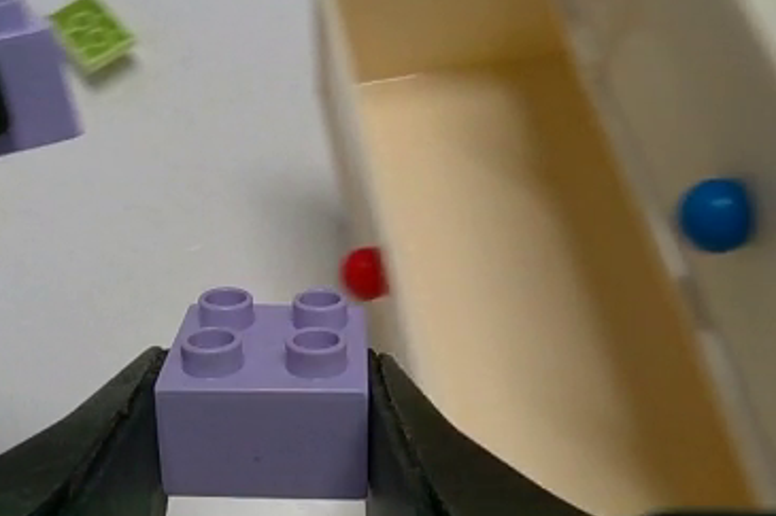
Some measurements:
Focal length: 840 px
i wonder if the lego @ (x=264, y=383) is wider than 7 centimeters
no
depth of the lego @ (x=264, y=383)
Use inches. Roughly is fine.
It's 5 inches away.
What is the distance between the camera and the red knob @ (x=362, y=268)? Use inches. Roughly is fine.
I'd say 11 inches.
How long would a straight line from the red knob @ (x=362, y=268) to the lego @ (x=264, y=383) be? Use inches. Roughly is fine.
About 7 inches.
